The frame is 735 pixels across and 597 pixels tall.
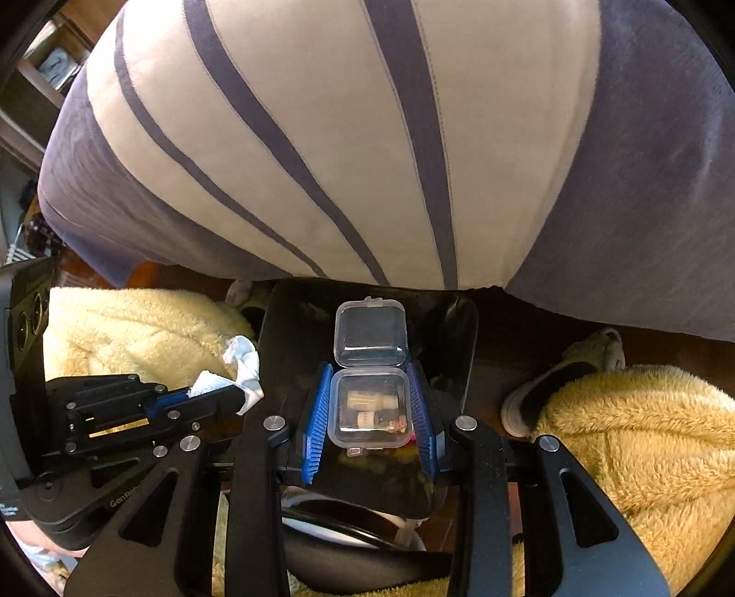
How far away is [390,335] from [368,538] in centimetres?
25.8

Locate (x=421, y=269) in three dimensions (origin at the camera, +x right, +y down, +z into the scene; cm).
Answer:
(3.6, -2.2, 18.4)

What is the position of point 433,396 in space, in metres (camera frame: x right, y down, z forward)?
(0.023, 0.032, 0.091)

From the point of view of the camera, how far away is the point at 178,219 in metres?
0.164

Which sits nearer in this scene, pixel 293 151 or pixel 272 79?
pixel 272 79

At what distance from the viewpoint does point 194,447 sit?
0.060 m

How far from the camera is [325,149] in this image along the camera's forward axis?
0.297 feet

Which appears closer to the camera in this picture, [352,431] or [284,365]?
[352,431]

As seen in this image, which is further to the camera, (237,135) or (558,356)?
(558,356)

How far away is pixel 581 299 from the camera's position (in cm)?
14.8

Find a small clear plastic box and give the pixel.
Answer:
(370,408)

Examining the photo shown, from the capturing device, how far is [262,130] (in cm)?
8.3

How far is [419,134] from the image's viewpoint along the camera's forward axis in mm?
76

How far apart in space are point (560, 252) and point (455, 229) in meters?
0.056

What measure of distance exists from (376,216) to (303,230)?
0.167 feet

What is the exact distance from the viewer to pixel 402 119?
2.80 inches

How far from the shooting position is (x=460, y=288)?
0.206 m

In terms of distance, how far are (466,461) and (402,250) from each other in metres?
0.124
